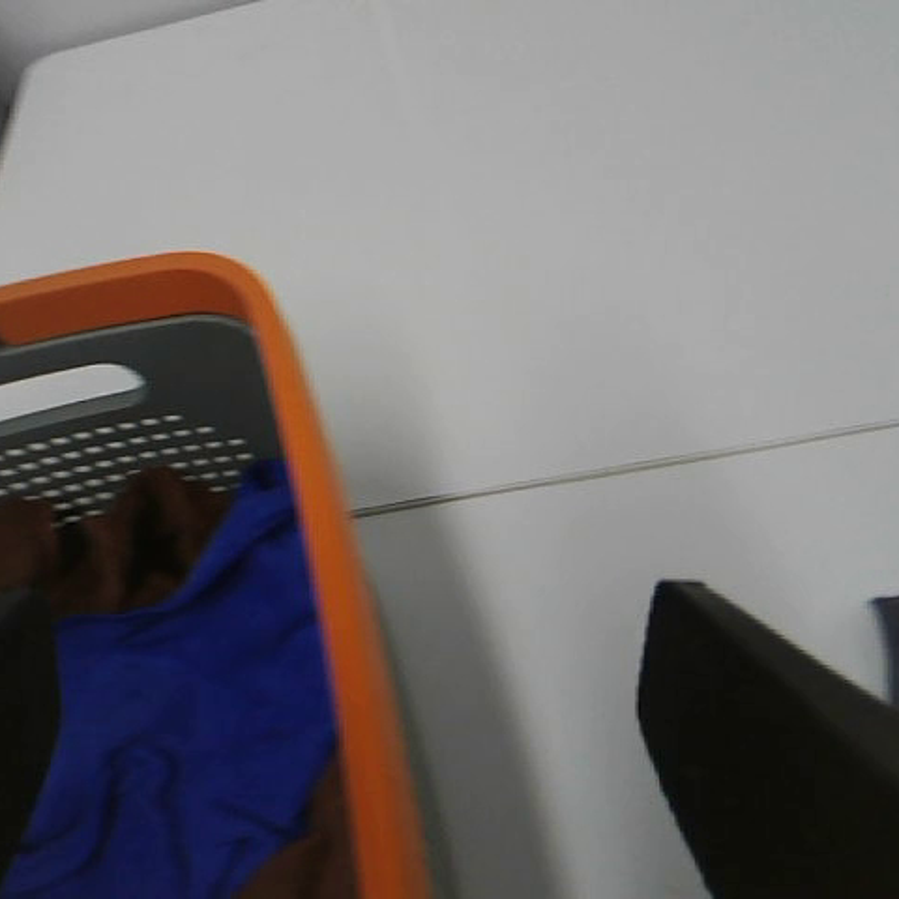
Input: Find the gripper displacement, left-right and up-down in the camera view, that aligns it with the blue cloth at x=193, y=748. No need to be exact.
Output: Left 6 centimeters; down 19 centimeters
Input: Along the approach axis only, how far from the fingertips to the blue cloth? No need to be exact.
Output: 20 centimeters
